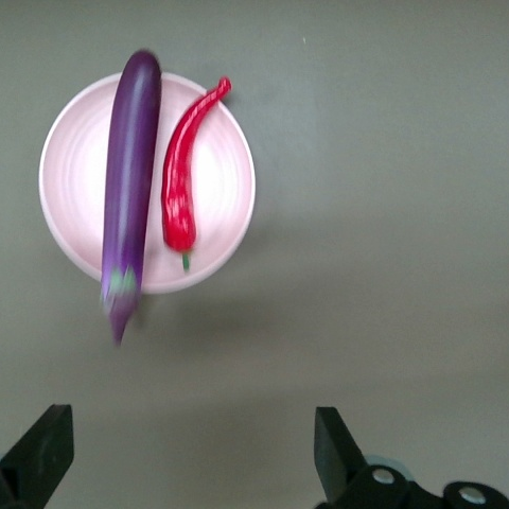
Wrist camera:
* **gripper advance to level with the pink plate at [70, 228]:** 0.231 m.
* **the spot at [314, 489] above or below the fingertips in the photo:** Below.
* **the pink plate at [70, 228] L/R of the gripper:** Left.
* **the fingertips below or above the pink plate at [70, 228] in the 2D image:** Below.
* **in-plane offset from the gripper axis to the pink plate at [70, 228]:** Left 0.133 m, then up 0.071 m.
